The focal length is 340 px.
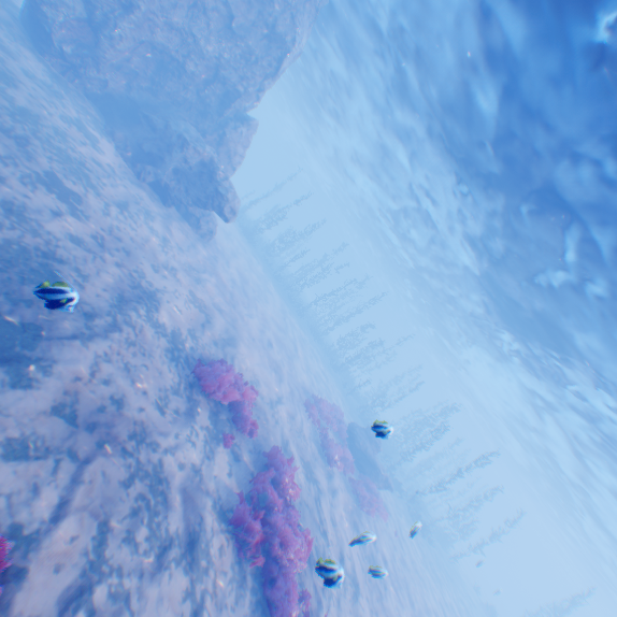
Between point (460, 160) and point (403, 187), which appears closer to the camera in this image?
point (460, 160)

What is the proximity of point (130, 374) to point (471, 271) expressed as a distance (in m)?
21.2

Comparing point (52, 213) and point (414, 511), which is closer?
point (52, 213)

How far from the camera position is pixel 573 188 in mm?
10617

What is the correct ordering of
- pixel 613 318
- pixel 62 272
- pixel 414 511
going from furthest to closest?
pixel 414 511 → pixel 613 318 → pixel 62 272

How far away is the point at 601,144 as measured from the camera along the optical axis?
8.88 metres

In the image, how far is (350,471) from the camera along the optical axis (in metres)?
17.9

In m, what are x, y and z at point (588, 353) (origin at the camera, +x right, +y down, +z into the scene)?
(12.93, 2.04, 15.44)

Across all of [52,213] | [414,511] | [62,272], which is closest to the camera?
[62,272]

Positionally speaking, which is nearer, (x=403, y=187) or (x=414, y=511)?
(x=403, y=187)

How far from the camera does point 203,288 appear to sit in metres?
14.3

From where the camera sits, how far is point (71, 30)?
12968 millimetres

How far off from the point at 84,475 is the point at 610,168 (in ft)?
45.2

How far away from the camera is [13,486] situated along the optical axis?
4.51 meters

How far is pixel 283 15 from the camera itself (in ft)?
52.5

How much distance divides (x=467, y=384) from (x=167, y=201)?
4564cm

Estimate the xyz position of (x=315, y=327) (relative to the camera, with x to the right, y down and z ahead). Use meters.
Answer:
(0.86, 2.08, 39.12)

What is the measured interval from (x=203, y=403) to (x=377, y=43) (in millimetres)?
17863

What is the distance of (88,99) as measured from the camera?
1513cm

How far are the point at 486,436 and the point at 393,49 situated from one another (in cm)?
6376

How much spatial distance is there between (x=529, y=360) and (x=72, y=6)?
2897 cm

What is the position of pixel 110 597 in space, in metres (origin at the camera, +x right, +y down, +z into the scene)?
(-2.54, 3.70, 4.64)

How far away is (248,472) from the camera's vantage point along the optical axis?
30.5ft
